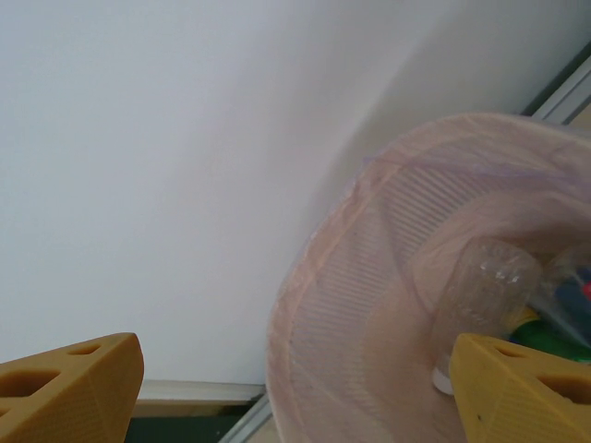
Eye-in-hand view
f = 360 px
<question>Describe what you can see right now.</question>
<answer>Between two yellow-orange gripper fingers, I see a pale pinkish bin with a thin liner holding a clear bottle and other items, next to a white wall or panel.</answer>
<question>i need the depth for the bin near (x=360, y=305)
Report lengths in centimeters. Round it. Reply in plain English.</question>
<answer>33 cm.</answer>
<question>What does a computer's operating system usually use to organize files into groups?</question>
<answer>Folders, or directories</answer>
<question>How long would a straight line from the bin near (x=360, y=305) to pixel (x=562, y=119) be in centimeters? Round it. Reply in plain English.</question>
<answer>37 cm</answer>
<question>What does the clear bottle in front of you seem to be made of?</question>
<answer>Clear plastic</answer>
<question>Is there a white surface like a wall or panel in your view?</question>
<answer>Yes, a plain white surface fills much of the view.</answer>
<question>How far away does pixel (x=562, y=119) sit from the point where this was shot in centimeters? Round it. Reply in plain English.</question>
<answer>Around 46 cm.</answer>
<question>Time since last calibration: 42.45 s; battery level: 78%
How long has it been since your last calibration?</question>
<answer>It has been 42.45 s since my last calibration.</answer>
